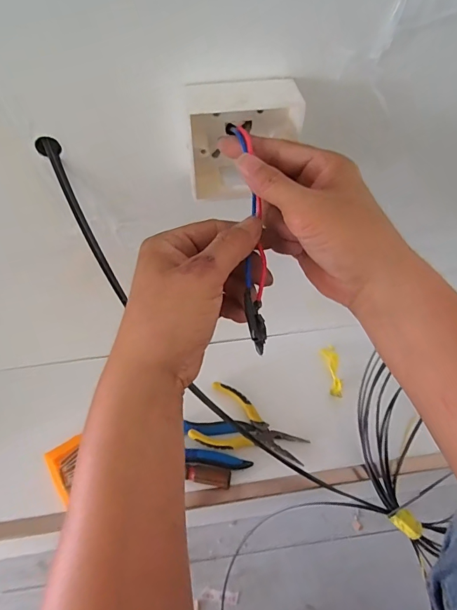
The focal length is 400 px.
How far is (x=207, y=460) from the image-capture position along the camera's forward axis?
1.762 feet

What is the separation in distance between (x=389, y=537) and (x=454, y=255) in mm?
462

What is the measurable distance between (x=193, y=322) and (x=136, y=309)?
0.038 m

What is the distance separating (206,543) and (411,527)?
1.054 feet

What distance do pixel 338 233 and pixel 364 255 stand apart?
2.2 cm

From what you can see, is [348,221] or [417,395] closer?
[348,221]

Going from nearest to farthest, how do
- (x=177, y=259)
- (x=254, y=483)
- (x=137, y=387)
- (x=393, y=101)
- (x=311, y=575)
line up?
(x=137, y=387) < (x=177, y=259) < (x=393, y=101) < (x=254, y=483) < (x=311, y=575)

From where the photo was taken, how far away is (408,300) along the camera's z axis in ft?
0.858

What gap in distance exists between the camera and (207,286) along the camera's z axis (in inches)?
9.56

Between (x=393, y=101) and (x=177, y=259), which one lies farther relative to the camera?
(x=393, y=101)

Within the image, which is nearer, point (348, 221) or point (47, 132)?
point (348, 221)

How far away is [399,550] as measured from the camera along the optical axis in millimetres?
631

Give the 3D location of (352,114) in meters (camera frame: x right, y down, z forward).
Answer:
(0.105, -0.160, 0.340)

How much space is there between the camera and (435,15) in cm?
28.0

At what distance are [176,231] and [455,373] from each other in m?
0.208

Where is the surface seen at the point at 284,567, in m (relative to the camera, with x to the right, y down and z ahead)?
(0.089, 0.418, 0.643)

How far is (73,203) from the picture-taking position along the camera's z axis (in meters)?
0.351

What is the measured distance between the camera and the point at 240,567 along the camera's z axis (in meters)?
0.635

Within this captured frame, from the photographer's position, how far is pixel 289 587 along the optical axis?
2.059 ft

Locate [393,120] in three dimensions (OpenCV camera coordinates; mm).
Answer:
(141, -158, 345)

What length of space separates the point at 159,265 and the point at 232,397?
36.0 centimetres

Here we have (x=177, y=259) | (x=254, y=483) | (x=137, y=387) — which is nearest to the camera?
(x=137, y=387)

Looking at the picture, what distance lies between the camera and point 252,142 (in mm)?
292
